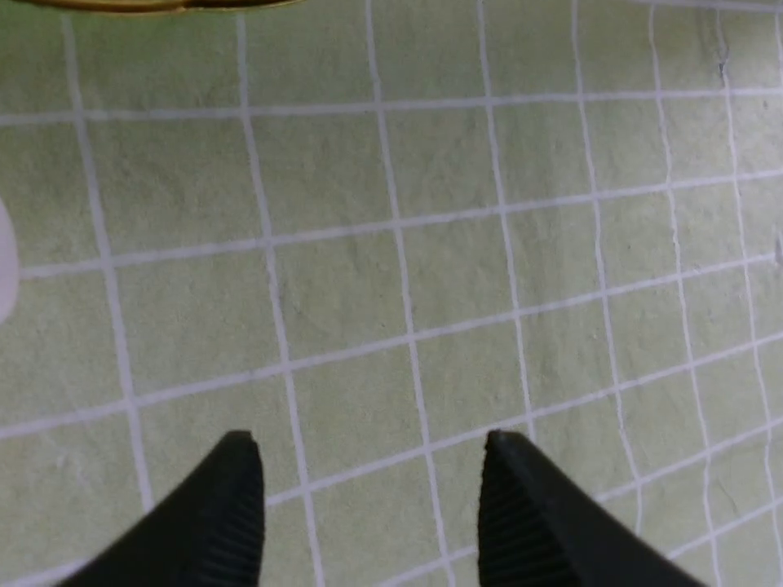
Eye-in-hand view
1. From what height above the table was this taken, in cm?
about 21.0 cm
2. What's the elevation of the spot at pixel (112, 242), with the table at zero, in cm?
about 0.0 cm
